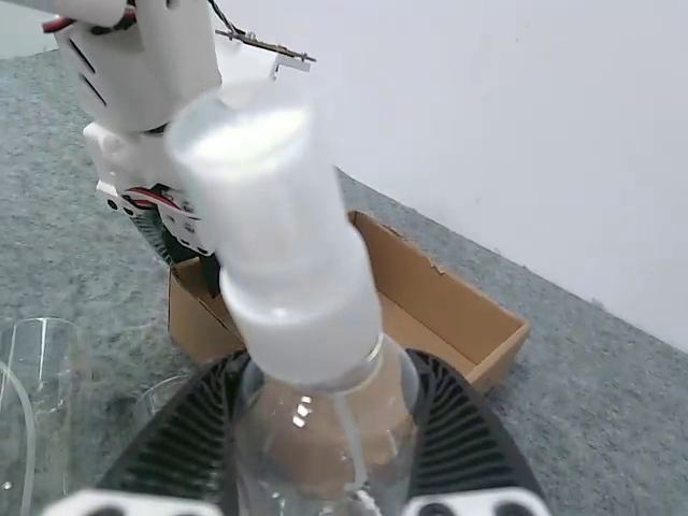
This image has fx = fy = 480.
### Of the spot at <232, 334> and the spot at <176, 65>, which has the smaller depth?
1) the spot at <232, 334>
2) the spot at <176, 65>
2) the spot at <176, 65>

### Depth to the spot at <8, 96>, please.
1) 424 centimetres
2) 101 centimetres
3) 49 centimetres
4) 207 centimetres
3) 49 centimetres

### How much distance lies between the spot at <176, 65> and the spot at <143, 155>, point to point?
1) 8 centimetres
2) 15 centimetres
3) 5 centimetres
3) 5 centimetres

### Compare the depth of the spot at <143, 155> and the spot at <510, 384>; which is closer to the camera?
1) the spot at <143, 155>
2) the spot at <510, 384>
1) the spot at <143, 155>

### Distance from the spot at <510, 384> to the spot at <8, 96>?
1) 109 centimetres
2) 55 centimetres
2) 55 centimetres

